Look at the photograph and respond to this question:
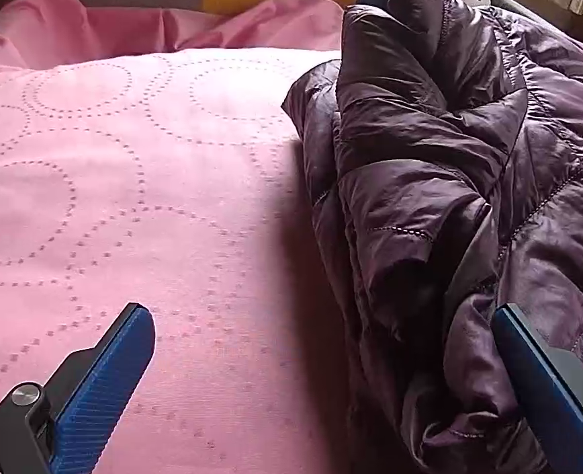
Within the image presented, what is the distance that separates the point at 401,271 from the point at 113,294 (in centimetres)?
15.7

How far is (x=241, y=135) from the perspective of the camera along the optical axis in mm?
315

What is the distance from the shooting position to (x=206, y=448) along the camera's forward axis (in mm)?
160

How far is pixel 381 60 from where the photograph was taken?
0.615 ft

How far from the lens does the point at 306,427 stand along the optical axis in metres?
0.171

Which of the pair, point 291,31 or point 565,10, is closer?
point 291,31

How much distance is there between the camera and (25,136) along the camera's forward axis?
0.289 meters

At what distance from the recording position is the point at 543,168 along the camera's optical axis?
159 millimetres

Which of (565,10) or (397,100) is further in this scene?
(565,10)

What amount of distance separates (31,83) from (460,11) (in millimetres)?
397

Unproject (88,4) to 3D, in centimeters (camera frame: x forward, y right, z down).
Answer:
(76.0, -48.3, -51.7)

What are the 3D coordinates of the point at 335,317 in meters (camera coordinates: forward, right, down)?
(0.213, 0.023, 0.042)

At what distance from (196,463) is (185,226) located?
0.465ft

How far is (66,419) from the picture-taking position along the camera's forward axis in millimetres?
70

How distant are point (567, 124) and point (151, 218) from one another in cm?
24.6

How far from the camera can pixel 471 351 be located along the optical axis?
10.5cm

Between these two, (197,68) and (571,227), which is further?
(197,68)

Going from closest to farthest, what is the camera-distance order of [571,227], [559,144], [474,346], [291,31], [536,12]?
1. [474,346]
2. [571,227]
3. [559,144]
4. [291,31]
5. [536,12]

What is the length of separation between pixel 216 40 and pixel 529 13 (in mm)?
794

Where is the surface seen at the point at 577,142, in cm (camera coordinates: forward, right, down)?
(16.4, 14.0, -4.3)

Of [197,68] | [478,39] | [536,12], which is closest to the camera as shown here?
[478,39]

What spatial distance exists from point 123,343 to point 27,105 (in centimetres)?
33.4

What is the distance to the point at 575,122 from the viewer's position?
17.3 centimetres
